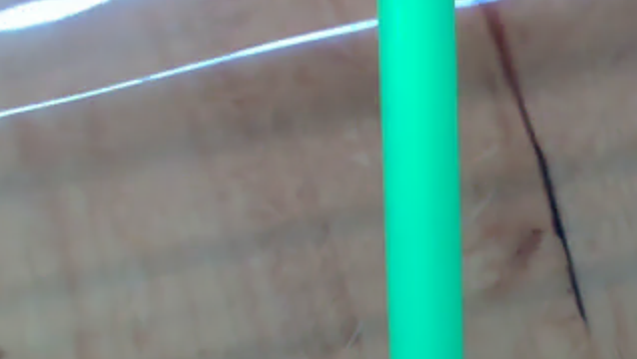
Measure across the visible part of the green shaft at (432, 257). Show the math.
Real span ≈ 1.2 cm
Edge pixels: (388, 259), (462, 257)
Apparent span = √((462 - 388)² + (259 - 257)²) = 74 px
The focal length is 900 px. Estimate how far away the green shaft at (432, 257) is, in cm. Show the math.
Distance = focal length · real span / apparent span = 900 · 1.2 / 74 = 14.6 cm
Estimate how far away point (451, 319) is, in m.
0.14
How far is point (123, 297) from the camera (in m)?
0.33
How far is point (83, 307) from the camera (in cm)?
32.7
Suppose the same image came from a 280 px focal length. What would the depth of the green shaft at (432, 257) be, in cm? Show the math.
Distance = focal length · real span / apparent span = 280 · 1.2 / 74 = 4.5 cm
